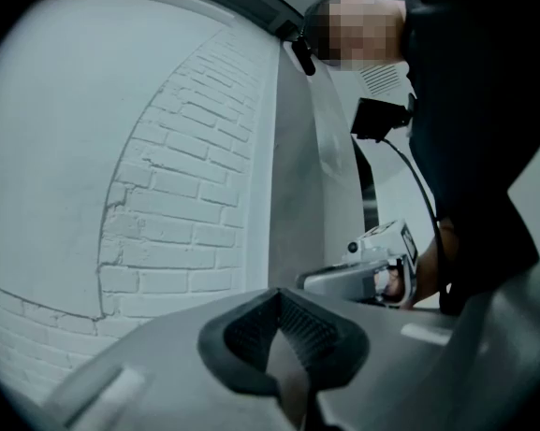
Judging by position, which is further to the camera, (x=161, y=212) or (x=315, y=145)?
(x=315, y=145)

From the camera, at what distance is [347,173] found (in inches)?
19.29

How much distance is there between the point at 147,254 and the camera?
258mm

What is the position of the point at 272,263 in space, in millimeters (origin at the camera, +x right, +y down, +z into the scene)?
(9, 153, 436)

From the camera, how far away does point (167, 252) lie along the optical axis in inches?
11.37

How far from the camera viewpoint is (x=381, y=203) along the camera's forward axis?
2068 millimetres

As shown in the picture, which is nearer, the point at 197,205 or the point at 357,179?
the point at 197,205

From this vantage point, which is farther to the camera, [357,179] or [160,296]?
[357,179]

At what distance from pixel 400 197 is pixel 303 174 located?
2488 mm

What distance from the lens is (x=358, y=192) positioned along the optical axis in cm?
56.3

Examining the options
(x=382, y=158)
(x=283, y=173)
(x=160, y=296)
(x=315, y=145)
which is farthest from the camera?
(x=382, y=158)

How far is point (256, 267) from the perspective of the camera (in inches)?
17.21

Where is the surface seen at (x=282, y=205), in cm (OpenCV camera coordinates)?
(3.9, -3.3, 45.0)

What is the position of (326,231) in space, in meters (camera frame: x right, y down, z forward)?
(0.133, 0.037, 0.320)

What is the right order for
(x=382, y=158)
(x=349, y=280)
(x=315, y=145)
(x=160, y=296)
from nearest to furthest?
(x=349, y=280)
(x=160, y=296)
(x=315, y=145)
(x=382, y=158)

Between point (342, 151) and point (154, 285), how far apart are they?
0.731 metres

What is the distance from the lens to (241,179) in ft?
1.503

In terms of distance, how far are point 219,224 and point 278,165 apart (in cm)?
29.6

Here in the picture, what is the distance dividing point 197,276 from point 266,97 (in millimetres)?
830

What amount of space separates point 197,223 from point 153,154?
0.223 metres

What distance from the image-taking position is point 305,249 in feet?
1.160

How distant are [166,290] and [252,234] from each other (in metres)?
0.289

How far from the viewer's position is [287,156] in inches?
18.46
